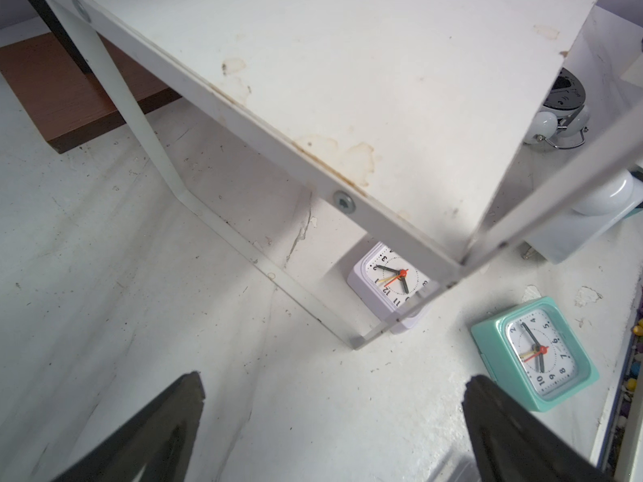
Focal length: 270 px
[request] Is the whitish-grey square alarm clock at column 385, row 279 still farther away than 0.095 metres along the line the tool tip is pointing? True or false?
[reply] true
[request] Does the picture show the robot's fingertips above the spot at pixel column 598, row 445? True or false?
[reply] True.
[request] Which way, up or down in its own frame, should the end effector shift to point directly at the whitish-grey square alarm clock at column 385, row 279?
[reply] Shift down.
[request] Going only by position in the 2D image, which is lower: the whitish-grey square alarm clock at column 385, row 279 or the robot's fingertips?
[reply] In the 2D image, the robot's fingertips appear lower than the whitish-grey square alarm clock at column 385, row 279.
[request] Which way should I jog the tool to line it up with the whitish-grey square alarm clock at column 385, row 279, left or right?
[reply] Confirmed: right.
